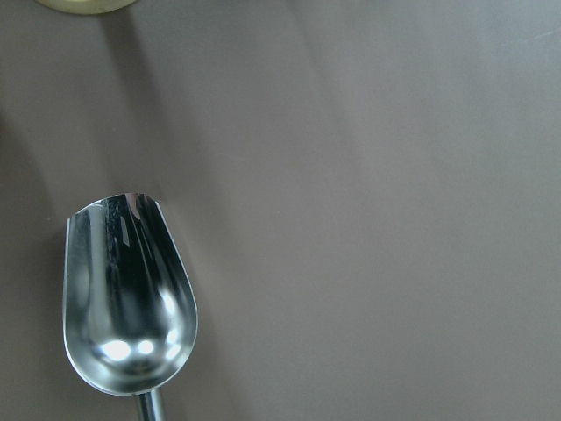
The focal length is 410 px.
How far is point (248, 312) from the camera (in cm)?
34.1
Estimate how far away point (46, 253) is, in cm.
32.8
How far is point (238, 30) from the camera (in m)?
0.333
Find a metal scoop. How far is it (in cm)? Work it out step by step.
Position in the image: (129, 307)
Opposite edges: (130, 194), (130, 394)
Span in pixels = 394 - 194 = 200 px
True span: about 14.8 cm
Distance = focal length * true span / span in pixels = 410 * 14.8 / 200 = 30.3 cm
